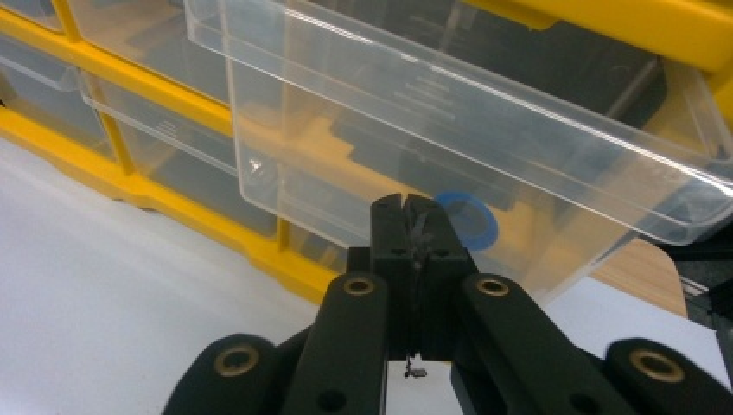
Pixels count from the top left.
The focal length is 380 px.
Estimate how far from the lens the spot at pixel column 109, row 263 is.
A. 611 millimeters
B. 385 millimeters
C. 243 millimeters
C
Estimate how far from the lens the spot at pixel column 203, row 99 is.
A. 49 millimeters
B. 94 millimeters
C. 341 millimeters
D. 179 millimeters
D
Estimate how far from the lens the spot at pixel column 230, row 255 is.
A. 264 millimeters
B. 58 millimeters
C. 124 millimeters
A
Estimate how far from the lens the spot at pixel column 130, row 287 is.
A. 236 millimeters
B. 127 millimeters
A
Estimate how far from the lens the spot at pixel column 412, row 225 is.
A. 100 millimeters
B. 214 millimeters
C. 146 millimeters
A
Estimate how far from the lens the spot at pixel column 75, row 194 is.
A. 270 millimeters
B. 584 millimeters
A
